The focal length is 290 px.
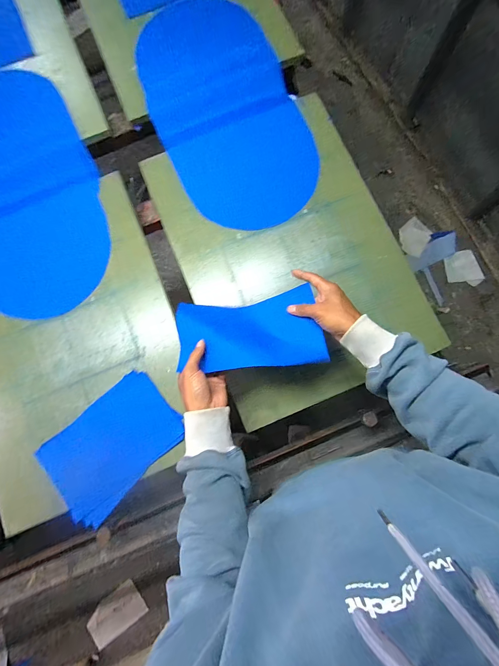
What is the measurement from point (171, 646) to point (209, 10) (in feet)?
3.599

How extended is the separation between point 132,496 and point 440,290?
5.008 ft

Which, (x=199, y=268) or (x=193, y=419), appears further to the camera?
(x=199, y=268)

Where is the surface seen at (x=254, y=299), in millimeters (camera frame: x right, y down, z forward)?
(11, -69, 601)

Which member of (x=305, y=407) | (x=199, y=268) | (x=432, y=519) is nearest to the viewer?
(x=432, y=519)

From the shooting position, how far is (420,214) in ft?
4.631

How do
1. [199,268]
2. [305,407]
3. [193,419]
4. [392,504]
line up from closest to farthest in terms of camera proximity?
1. [392,504]
2. [193,419]
3. [305,407]
4. [199,268]

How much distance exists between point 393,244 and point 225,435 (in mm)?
506

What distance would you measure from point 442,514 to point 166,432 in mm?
472

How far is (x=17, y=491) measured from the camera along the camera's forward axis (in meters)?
0.559

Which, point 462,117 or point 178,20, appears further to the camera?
point 462,117

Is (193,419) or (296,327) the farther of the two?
(296,327)

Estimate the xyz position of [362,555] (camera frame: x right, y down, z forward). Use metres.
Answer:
(0.097, 0.191, 0.248)

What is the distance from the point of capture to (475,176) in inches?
49.07

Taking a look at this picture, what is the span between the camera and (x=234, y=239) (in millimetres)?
626

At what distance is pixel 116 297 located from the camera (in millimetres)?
628

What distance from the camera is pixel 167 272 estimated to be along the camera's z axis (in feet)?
2.099

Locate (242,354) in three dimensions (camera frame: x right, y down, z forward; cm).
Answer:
(-1.1, 3.6, 47.5)

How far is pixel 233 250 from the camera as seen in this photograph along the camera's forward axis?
621 mm

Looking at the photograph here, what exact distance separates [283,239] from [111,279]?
1.264ft

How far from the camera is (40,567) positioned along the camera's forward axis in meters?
0.548

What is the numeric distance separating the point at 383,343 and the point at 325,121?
1.797 ft

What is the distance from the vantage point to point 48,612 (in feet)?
3.948
